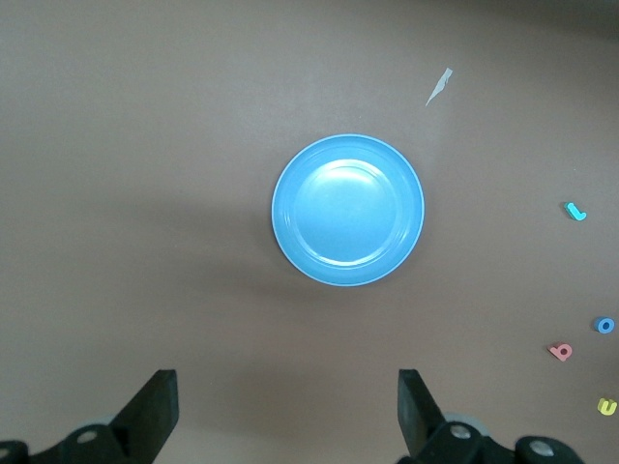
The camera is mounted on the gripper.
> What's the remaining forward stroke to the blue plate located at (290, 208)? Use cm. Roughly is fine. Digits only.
33
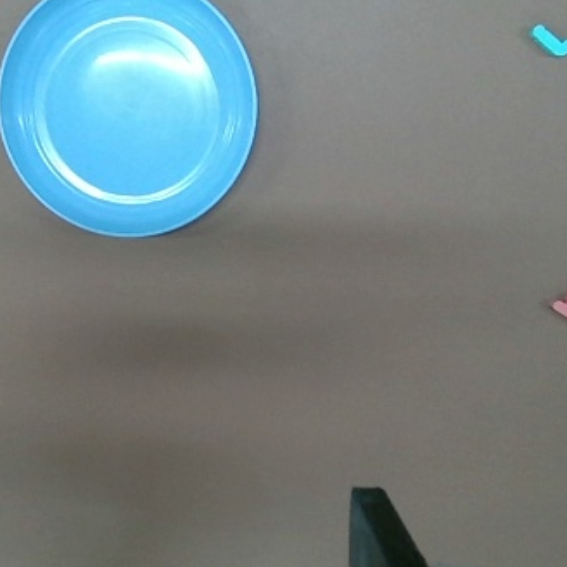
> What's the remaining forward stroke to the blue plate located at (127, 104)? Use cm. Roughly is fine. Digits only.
37
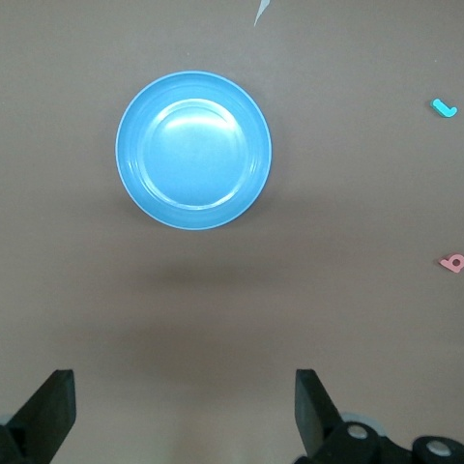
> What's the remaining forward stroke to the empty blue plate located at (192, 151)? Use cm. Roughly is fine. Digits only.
34
